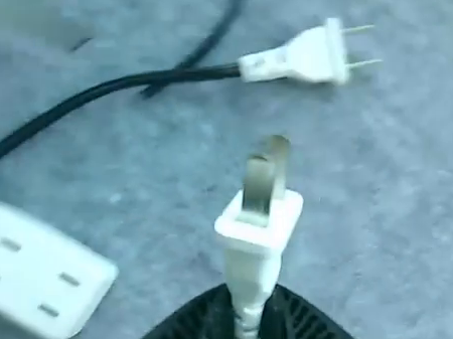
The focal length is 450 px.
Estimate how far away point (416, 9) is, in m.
0.184
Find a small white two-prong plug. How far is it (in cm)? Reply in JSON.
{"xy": [314, 56], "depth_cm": 16.7}
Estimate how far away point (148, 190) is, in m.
0.169
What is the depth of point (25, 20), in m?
0.169
